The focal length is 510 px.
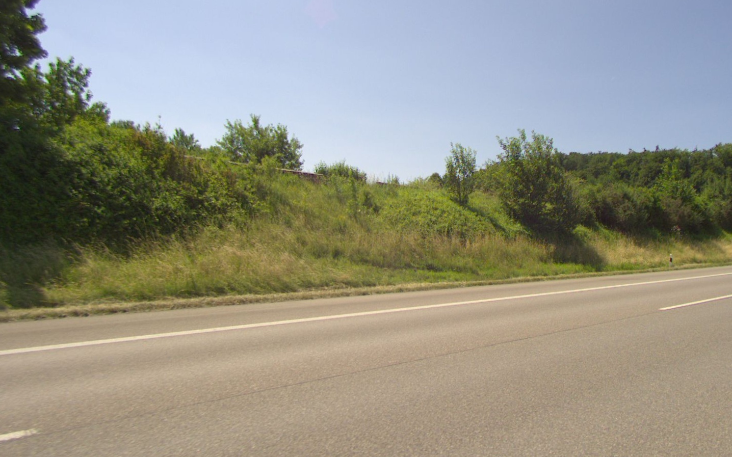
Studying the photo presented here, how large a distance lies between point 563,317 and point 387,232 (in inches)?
524

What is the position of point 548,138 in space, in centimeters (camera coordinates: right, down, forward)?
(1126, -536, 3074)

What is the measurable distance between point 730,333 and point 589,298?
17.9ft

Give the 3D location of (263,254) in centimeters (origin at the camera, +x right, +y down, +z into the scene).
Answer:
(-351, 86, 1759)

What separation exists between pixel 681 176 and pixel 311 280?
46.6 m

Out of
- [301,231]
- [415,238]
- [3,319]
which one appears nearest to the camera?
[3,319]

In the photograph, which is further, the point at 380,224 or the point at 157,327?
the point at 380,224

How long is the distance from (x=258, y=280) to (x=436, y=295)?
18.3 feet

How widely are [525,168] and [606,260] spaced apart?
24.8 feet

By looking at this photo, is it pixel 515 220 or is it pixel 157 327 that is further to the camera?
pixel 515 220

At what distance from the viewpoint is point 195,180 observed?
19408mm

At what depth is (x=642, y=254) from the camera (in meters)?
33.6

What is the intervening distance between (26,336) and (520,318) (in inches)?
340

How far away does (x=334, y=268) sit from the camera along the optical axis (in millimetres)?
18731

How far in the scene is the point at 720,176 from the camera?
61.7m

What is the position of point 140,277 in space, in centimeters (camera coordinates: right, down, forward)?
(-606, 128, 1400)

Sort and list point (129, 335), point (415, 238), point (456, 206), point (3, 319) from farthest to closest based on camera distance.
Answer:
point (456, 206), point (415, 238), point (3, 319), point (129, 335)

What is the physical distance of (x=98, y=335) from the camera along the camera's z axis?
27.6ft

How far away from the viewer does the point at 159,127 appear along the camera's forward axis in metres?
19.5

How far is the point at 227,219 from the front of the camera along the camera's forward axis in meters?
18.9

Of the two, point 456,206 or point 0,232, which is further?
point 456,206

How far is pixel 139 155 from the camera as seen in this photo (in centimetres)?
1808

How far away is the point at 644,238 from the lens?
38.7 meters
